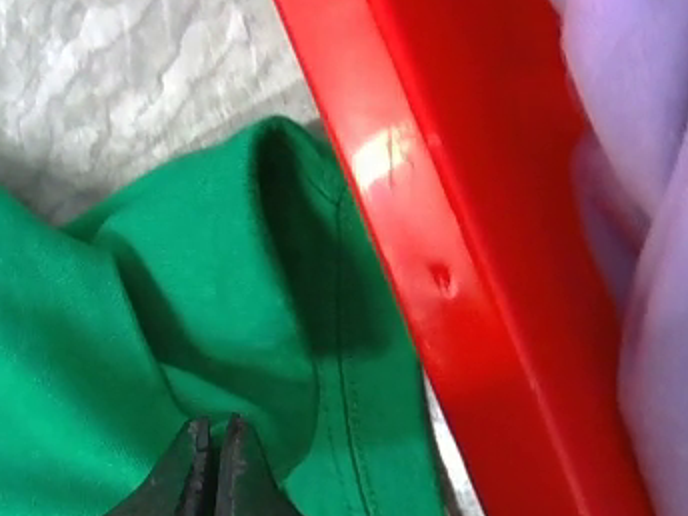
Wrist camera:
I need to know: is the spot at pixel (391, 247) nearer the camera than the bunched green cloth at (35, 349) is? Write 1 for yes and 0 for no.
1
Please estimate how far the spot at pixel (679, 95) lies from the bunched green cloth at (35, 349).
6.8 inches
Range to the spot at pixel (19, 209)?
8.8 inches
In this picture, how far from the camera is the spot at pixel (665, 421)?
4.0 inches
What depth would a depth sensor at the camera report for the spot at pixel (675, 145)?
4.0 inches
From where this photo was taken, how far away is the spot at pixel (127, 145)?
8.3 inches
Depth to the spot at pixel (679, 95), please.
3.9 inches
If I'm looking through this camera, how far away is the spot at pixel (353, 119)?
3.9 inches
